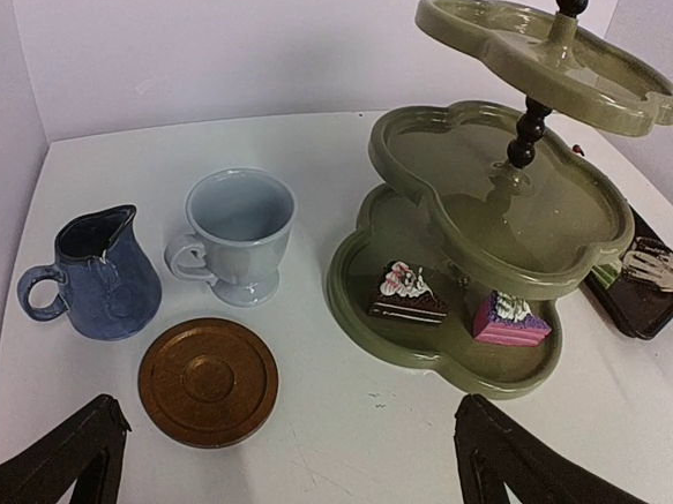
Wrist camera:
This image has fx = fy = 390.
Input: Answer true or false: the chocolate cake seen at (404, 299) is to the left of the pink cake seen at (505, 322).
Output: true
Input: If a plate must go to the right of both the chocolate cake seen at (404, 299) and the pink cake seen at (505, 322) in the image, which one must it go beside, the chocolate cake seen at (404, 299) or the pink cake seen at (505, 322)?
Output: the pink cake
